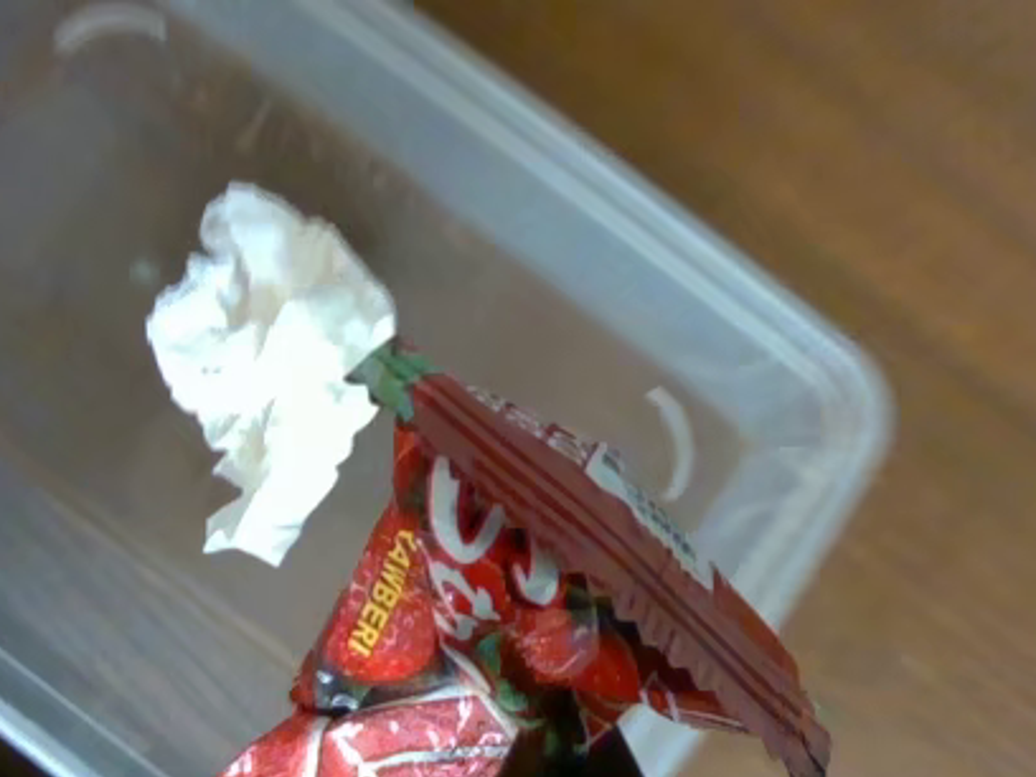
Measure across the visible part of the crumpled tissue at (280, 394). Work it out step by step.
True span ≈ 7.7 cm
Endpoints: (148, 322), (355, 436)
Apparent span = √((355 − 148)² + (436 − 322)²) = 236 px
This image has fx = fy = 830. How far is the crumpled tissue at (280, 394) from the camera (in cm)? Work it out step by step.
Depth = focal length × true span / apparent span = 830 × 7.7 / 236 = 27.1 cm
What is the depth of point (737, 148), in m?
0.295
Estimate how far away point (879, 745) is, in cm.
28.4
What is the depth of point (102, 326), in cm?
29.0
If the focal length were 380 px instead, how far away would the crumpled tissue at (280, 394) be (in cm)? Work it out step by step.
Depth = focal length × true span / apparent span = 380 × 7.7 / 236 = 12.4 cm
